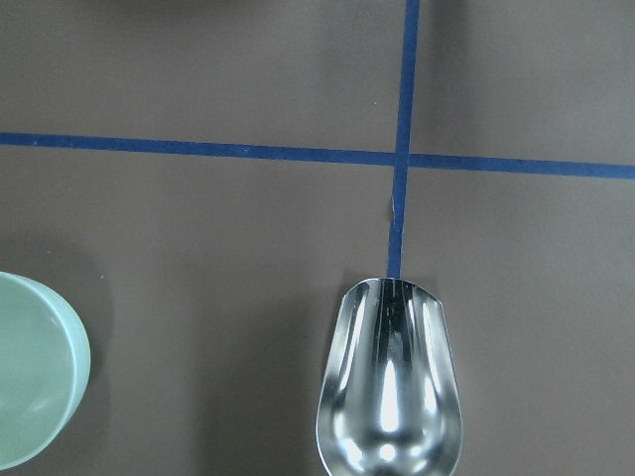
Question: What's the range from the camera to point x=422, y=385 (inches)? Tell me briefly.
Answer: Around 12.6in.

Question: what is distance of point x=349, y=18 to the camera
Use inches. Tell me briefly.
Answer: About 13.6in.

Question: From the camera, how far is point x=2, y=85 (inches)? Tell me briefly.
Answer: 14.4in.

